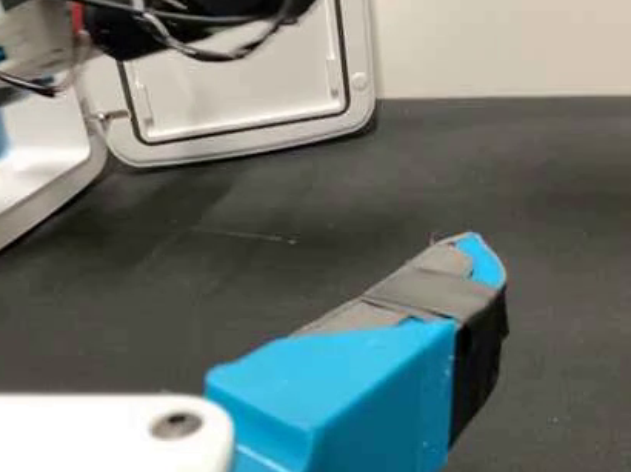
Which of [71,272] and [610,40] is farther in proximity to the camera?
[610,40]

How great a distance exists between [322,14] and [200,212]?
0.766 ft

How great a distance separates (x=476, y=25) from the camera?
746 mm

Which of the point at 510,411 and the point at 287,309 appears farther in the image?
the point at 287,309

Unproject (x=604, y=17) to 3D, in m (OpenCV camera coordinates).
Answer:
(0.310, -0.235, 0.709)

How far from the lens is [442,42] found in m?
0.764

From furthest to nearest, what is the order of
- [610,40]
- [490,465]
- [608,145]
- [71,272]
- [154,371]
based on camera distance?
[610,40]
[608,145]
[71,272]
[154,371]
[490,465]

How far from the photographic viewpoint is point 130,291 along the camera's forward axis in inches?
18.91

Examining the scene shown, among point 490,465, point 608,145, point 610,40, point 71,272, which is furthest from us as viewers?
point 610,40

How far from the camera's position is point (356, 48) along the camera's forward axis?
2.203 feet

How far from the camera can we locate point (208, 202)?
60.1cm

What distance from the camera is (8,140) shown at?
0.672 meters

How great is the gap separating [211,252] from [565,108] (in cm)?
42.4

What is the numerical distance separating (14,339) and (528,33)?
58.3 cm

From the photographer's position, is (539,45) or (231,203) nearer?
(231,203)

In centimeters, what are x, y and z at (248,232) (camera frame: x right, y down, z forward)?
(-5.1, -0.3, 53.7)

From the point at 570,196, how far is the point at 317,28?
297mm

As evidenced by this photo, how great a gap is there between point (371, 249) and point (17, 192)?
1.008 ft

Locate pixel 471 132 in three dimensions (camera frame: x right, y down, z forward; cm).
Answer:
(15.8, -10.4, 68.0)

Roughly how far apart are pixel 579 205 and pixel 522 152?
11.9cm

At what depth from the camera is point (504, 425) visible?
32.2 cm

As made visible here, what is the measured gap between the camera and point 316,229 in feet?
1.731

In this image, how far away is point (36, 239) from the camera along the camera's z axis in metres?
0.575
